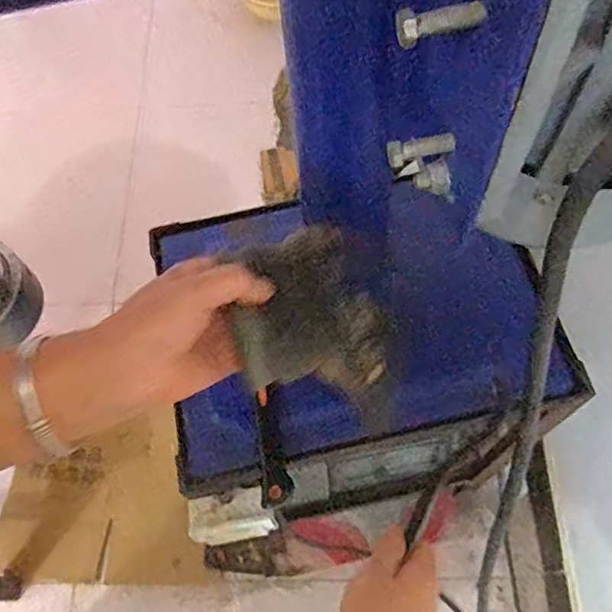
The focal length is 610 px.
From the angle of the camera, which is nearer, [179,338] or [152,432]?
[179,338]

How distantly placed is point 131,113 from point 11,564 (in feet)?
3.63

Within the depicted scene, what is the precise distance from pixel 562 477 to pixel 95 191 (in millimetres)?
1358

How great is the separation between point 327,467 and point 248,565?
0.33 metres

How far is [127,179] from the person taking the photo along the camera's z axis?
1708 mm

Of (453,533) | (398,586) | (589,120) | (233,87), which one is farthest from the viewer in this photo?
(233,87)

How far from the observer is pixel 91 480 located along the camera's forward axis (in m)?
1.23

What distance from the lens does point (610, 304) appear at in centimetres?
96.3

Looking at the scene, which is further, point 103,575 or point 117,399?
point 103,575

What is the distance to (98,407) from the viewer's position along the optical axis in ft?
1.17

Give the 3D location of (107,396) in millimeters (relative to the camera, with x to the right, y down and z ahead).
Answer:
(-116, 53, 358)

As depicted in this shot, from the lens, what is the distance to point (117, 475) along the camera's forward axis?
122.9 cm

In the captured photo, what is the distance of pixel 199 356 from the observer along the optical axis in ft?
1.26

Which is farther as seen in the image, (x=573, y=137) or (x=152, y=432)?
(x=152, y=432)

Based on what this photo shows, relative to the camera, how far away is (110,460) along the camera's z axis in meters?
1.24

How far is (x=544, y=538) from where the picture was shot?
1108 millimetres

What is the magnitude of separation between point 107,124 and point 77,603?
114.7 centimetres

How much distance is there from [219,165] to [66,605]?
1.17 metres

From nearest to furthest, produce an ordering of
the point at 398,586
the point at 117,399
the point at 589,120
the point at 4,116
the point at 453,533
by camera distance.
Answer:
the point at 589,120 < the point at 117,399 < the point at 398,586 < the point at 453,533 < the point at 4,116

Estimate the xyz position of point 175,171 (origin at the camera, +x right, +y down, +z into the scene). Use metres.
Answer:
(-0.369, -0.382, 1.736)

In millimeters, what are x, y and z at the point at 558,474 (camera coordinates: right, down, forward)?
(426, 284, 1031)

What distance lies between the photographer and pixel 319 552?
114.9 centimetres

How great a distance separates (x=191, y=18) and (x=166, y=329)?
1643 mm
